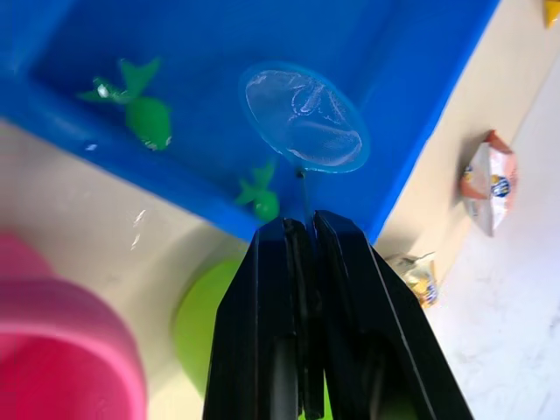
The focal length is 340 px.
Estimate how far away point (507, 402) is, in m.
0.562
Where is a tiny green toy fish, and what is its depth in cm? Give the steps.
Position in the image: (265, 200)
Edge pixels: (238, 196), (272, 192)
Size in the image = sqrt((272 - 238)^2 + (196 - 192)^2) = 34 px
Actual size ≈ 2.1 cm
Distance from the camera = focal length * actual size / size in the image = 340 * 2.1 / 34 = 21.0 cm
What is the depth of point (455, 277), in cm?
53.7
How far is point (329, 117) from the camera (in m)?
0.195
